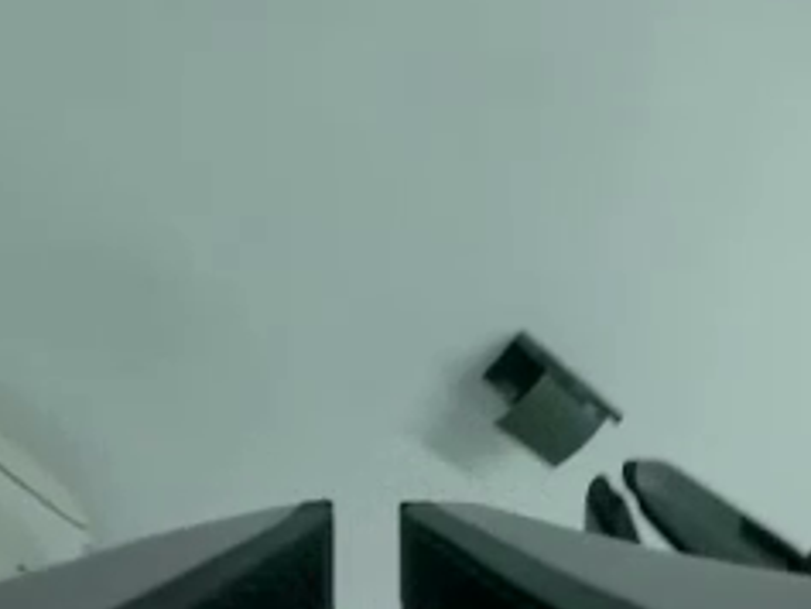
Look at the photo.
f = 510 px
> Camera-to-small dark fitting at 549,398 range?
702 mm
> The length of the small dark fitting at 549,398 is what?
191 mm
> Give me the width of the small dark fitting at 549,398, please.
123 mm
